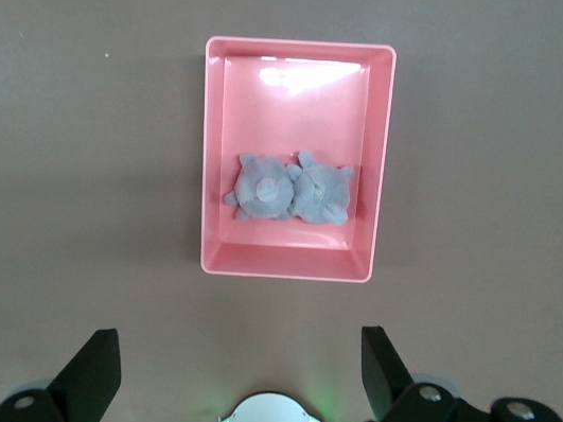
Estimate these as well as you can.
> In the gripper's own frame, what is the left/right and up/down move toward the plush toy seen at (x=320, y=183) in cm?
Right by 9.0 centimeters, then up by 1.3 centimeters.
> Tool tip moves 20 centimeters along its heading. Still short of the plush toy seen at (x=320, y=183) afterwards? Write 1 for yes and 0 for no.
1
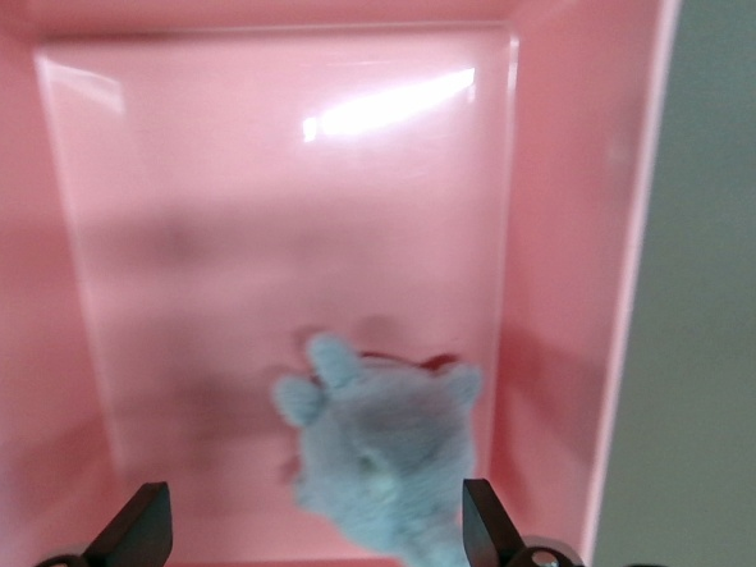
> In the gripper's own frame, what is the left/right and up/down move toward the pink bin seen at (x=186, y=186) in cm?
Left by 6.7 centimeters, then up by 11.0 centimeters.
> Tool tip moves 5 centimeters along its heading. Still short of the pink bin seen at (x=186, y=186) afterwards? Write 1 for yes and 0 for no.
1
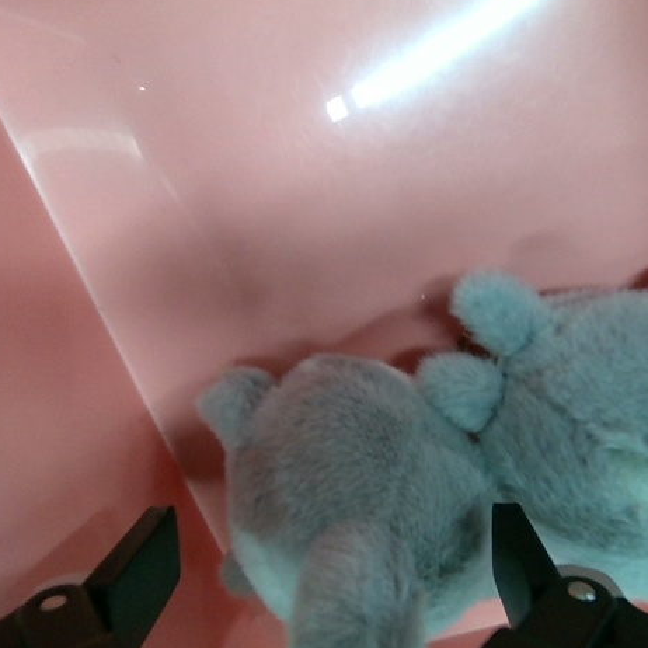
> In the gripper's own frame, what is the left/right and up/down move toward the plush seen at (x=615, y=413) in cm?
Right by 7.1 centimeters, then up by 3.9 centimeters.
